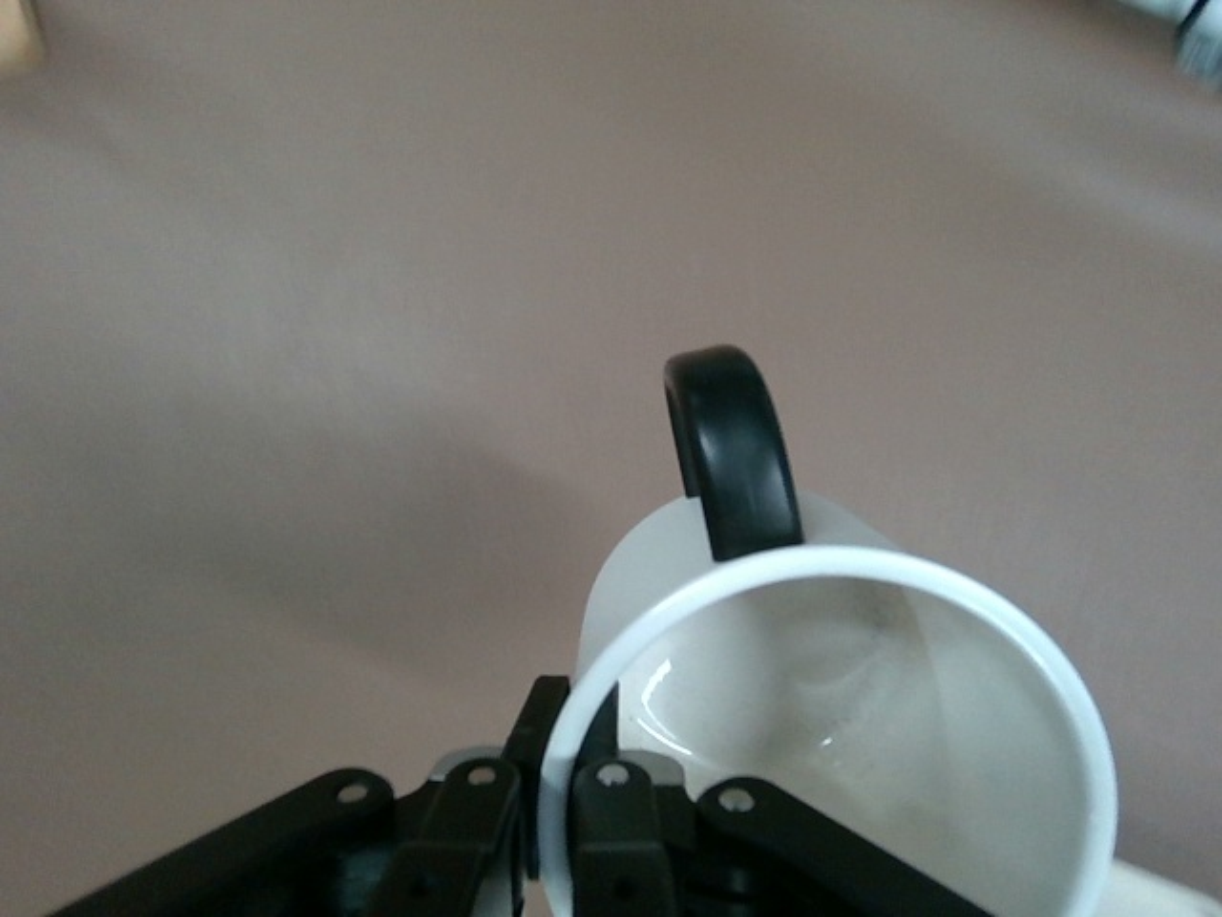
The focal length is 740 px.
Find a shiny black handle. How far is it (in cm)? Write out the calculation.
Location: (734, 449)
Edges: (708, 347), (754, 552)
Apparent span = sqrt((754 - 708)**2 + (552 - 347)**2) = 210 px
True span ~ 3.8 cm
Distance from the camera = focal length * true span / apparent span = 740 * 3.8 / 210 = 13.4 cm
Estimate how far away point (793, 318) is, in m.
0.393
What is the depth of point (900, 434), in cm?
39.0
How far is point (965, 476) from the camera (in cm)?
38.9
